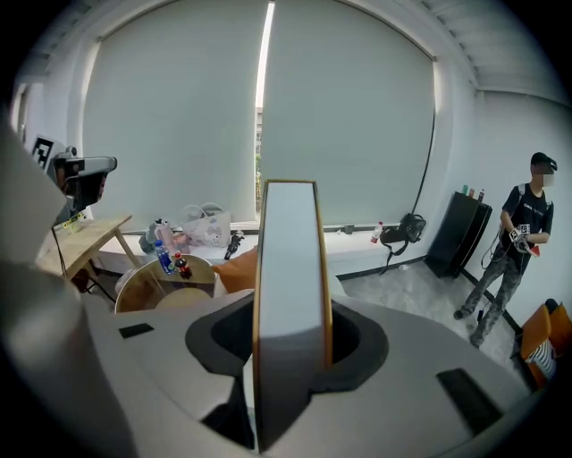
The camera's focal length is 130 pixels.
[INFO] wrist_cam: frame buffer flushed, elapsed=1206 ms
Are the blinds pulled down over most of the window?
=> Yes, the blinds cover most of the window, with a narrow gap between them.
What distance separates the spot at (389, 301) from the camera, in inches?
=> 36.7 inches
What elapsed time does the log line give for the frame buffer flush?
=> The log line gives an elapsed time of 1206 ms.
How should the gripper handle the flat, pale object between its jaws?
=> Keep a steady, gentle grip on its sides so it doesn't slip or get crushed.
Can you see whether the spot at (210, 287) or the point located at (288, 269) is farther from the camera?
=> The spot at (210, 287)
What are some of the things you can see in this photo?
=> There are window blinds, a wooden table, some bottles, bags, a dark cabinet, a person in a cap, and a flat pale object with tan edges held in the gripper.
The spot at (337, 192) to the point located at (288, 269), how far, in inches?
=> 40.5 inches
